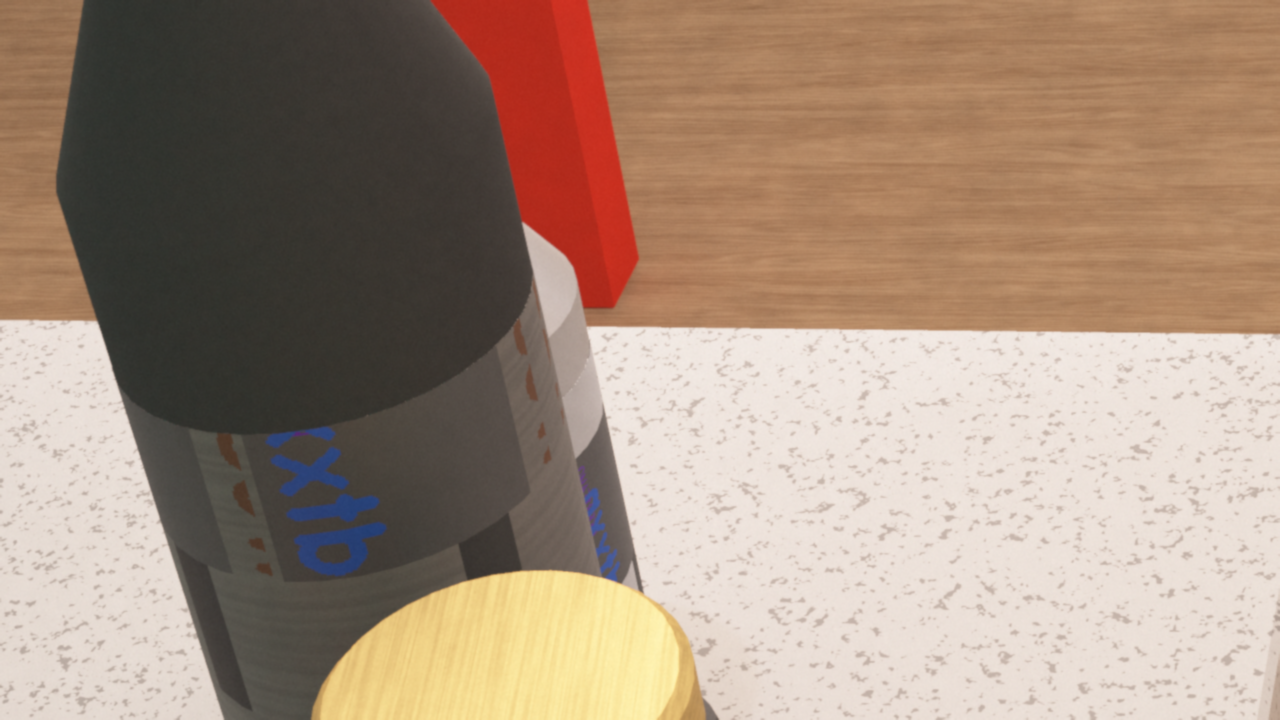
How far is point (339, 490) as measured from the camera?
0.501 metres

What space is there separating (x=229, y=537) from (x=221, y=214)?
0.215 feet

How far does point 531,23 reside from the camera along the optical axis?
2308 millimetres

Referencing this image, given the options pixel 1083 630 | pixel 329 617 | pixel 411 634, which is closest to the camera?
pixel 411 634

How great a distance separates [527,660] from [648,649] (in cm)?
1.8

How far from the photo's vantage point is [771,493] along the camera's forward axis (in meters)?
0.716

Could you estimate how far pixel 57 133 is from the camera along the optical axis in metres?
2.896

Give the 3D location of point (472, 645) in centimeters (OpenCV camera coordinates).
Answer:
(-2.5, 4.3, 45.3)

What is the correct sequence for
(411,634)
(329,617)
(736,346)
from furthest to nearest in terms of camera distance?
1. (736,346)
2. (329,617)
3. (411,634)

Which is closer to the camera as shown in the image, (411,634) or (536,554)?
(411,634)

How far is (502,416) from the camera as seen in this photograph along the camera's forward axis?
0.511 m

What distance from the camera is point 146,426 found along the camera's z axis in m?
0.511

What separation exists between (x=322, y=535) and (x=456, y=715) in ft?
0.247

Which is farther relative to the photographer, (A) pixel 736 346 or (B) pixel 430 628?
(A) pixel 736 346

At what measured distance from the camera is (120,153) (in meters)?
0.480

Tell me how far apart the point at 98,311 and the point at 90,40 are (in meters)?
0.049

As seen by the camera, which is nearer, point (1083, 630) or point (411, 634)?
point (411, 634)

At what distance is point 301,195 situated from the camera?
1.556ft

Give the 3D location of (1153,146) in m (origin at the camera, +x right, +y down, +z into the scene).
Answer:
(0.434, -0.181, 2.518)

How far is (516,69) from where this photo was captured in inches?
91.96

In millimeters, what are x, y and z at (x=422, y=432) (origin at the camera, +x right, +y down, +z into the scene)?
(-37, 12, 500)

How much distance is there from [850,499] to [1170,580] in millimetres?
84

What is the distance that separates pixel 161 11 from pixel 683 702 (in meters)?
0.138
